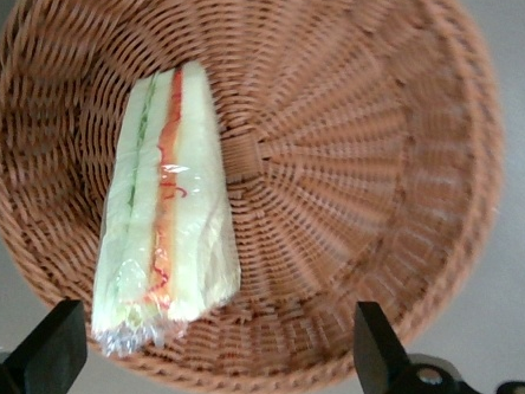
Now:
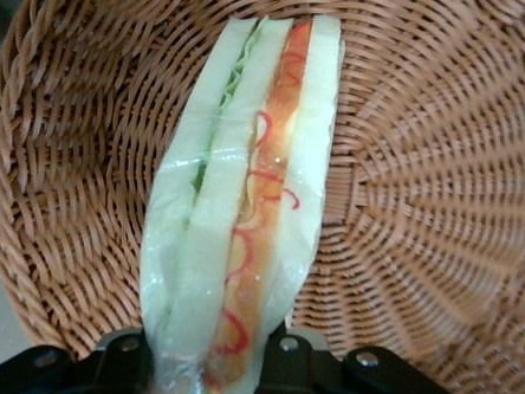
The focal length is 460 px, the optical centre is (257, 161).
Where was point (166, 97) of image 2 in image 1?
[107, 126]
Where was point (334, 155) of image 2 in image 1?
[234, 128]
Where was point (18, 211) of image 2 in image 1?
[27, 237]
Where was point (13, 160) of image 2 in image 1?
[12, 203]
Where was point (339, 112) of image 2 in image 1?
[227, 96]
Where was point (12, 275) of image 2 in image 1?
[37, 283]
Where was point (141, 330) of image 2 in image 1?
on the gripper
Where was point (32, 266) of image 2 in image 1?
[50, 274]
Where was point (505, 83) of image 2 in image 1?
[338, 36]
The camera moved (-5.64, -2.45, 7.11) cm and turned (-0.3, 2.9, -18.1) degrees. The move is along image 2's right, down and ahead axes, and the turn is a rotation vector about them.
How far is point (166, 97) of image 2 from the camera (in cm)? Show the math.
In image 1: (107, 126)
Lens distortion: small
Without the rotation = (107, 126) rotated by (0.3, -2.9, 18.1) degrees = (100, 74)
Disparity in x = 100 - 166 = -66 px
Pixels from centre = 100 - 257 = -157 px
Depth = (focal length · move right - pixels from centre · move ahead) / disparity = (460 · (-5.64) - (-157) · 7.11) / (-66) = (-2594.4 - (-1116.27)) / (-66) = -1478.13 / (-66) = 22.4 cm
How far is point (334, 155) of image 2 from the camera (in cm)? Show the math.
In image 1: (234, 128)
Lens distortion: small
Without the rotation = (234, 128) rotated by (0.3, -2.9, 18.1) degrees = (223, 116)
Disparity in x = 223 - 334 = -111 px
Pixels from centre = 223 - 257 = -34 px
Depth = (focal length · move right - pixels from centre · move ahead) / disparity = (460 · (-5.64) - (-34) · 7.11) / (-111) = (-2594.4 - (-241.74)) / (-111) = -2352.66 / (-111) = 21.2 cm
